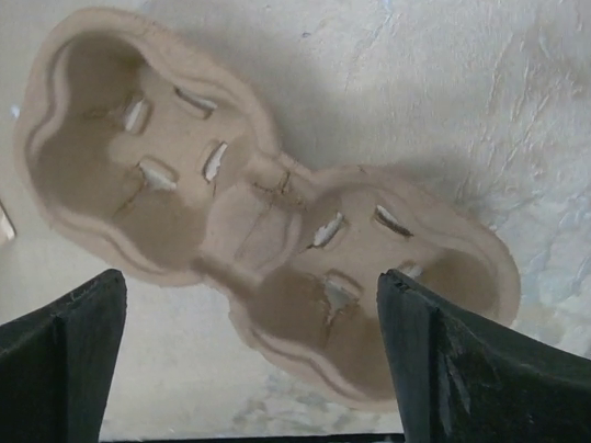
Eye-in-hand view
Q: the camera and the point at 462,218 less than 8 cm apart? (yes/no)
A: no
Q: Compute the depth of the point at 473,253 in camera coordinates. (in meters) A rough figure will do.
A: Relative to the camera, the point at 473,253 sits at a depth of 0.18 m.
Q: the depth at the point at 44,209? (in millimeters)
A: From the lens, the point at 44,209 is about 205 mm away.
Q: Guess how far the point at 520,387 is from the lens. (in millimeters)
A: From the lens, the point at 520,387 is about 73 mm away.
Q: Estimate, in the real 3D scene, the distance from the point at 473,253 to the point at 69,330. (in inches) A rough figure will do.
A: The actual distance between the point at 473,253 and the point at 69,330 is close to 6 in.
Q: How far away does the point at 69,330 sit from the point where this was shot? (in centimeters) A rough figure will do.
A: Along the camera's viewing axis, the point at 69,330 is 10 cm out.
